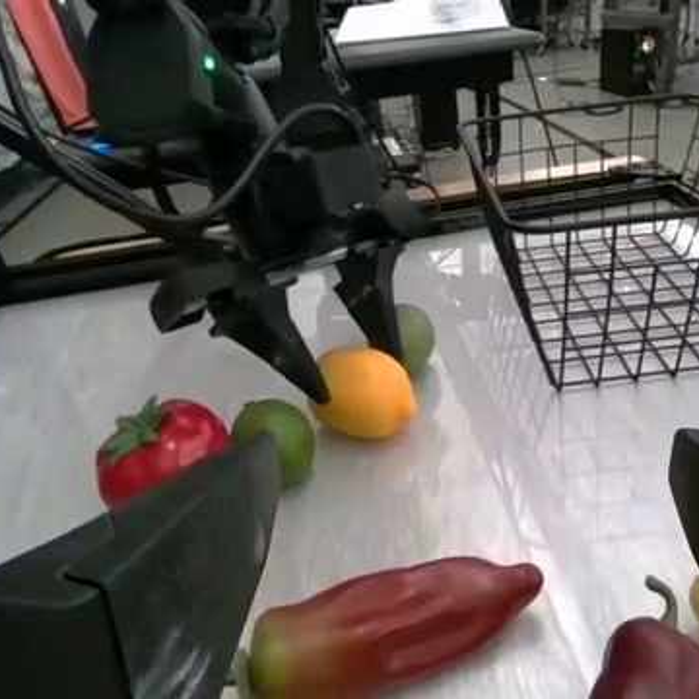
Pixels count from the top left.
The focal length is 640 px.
Q: Which direction in the image, down or up, should the yellow lemon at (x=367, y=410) be moved toward the red pepper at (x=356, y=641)?
1. up
2. down
A: 2
Q: What should the robot do to move the yellow lemon at (x=367, y=410) to where the green fruit at (x=268, y=416) is? Give the distances along the camera's left/right, up/down and forward/back.
1. 2.1 inches right / 0.1 inches down / 0.7 inches back
2. 2.1 inches left / 0.1 inches down / 0.7 inches back
A: 2
Q: Hey, the gripper's getting a bit close to the red pepper — which way should it scoot sideways to back off?
1. right
2. left
A: 1
Q: If the robot picked up the green fruit at (x=268, y=416) and carried it to the red pepper, would that object end up farther from the camera or closer to it than where it started?
1. closer
2. farther
A: 1
